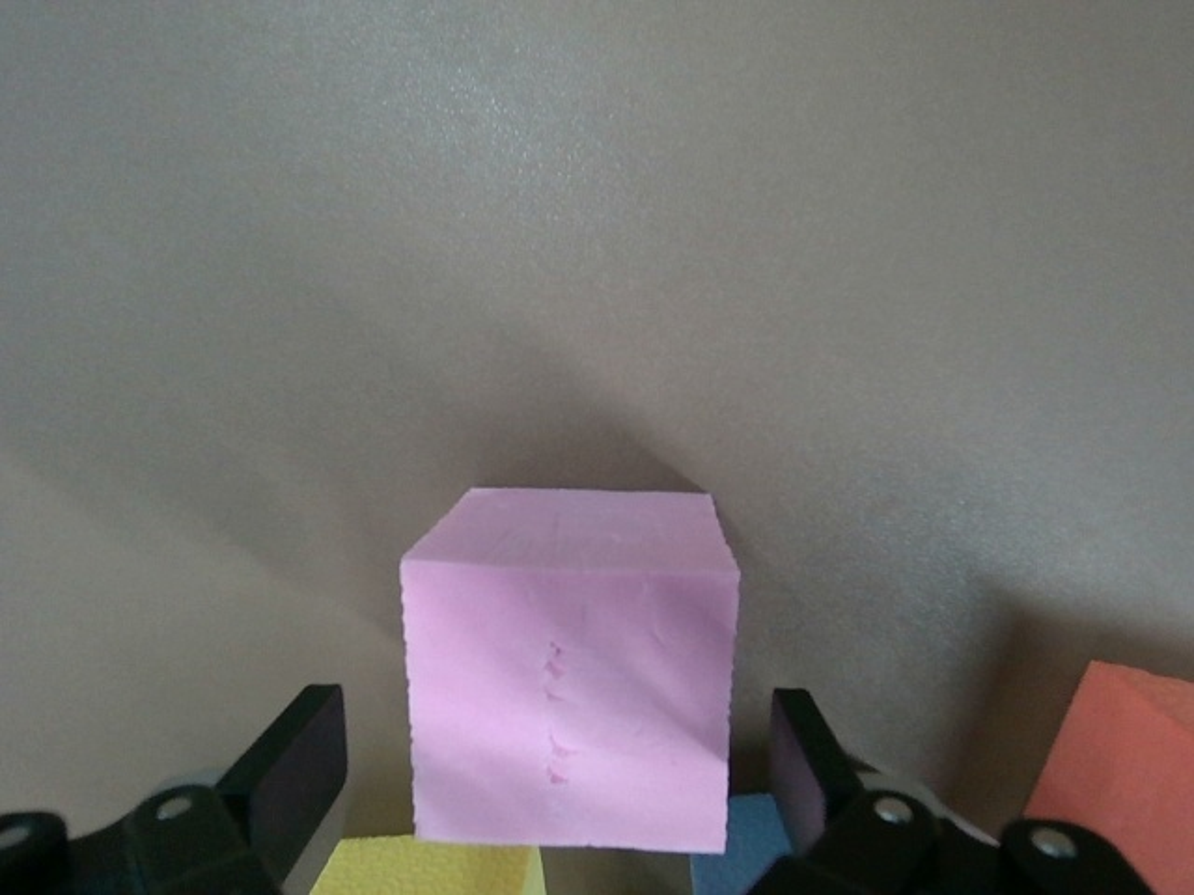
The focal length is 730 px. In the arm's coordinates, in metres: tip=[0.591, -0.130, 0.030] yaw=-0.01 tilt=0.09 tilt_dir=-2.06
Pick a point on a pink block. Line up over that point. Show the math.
Pink block: pixel (569, 672)
Where the gripper would land: (557, 728)
Error right in the image: about 0.006 m
Error up in the image: about 0.026 m
Image right, in the arm's axes = (cos(yaw), sin(yaw)) = (cos(-0.01), sin(-0.01)) = (1.000, -0.010)
Image up, in the arm's axes = (-sin(yaw), cos(yaw)) = (0.010, 1.000)
Move = error right * image right + error up * image up = 0.006 * (1.000, -0.010) + 0.026 * (0.010, 1.000) = (0.006, 0.026) m
Goal = tip + move = (0.591, -0.130) + (0.006, 0.026) = (0.597, -0.104) m
Length of the move = sqrt(0.006^2 + 0.026^2) = 0.027 m
Lined up already (within 0.02 m)? 0.027 >= 0.02, so no
